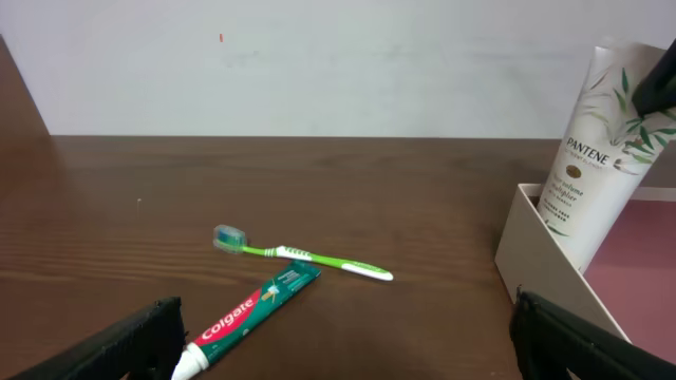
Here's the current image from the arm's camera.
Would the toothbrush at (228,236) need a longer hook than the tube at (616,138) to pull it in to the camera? Yes.
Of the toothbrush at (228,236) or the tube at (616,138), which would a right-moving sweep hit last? The tube.
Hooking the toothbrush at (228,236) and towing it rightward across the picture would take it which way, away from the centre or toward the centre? Toward the centre.
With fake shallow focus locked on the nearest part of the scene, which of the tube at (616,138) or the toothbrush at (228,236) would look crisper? The tube.
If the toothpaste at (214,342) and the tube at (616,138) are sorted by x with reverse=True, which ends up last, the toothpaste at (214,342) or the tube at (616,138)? The toothpaste.
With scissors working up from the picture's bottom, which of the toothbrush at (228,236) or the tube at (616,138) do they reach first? The toothbrush.
